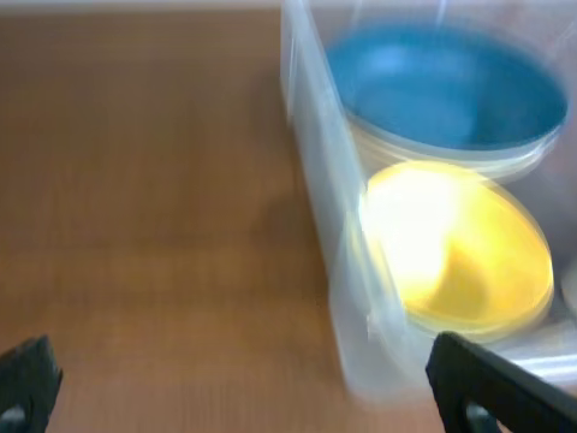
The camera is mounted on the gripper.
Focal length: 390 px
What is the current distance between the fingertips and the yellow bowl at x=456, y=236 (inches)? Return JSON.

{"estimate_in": 10.3}

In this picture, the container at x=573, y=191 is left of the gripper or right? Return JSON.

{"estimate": "right"}

